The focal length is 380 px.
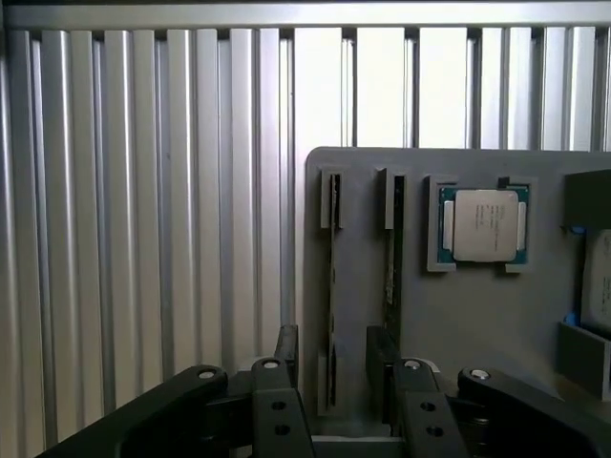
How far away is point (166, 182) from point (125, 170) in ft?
0.093

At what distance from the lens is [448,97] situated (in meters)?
0.241

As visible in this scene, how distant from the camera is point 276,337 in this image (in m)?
0.247

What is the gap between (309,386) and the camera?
0.243 m

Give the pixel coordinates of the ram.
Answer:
(333, 258)

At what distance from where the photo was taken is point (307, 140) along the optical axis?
24.3cm

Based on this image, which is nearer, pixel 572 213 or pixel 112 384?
pixel 572 213

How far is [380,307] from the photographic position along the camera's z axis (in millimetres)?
238

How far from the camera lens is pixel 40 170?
0.248 meters

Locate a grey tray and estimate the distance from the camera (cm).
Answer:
(478, 315), 23.8 cm

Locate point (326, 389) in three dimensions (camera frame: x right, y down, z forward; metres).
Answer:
(0.013, 0.094, 0.226)

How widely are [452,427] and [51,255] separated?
0.871ft

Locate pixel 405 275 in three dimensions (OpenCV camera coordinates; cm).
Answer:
(6.3, 2.6, 23.7)

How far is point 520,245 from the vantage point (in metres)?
0.223

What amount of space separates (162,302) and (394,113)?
19.7cm

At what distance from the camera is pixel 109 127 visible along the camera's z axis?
0.807ft

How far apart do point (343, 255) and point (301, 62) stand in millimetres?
127
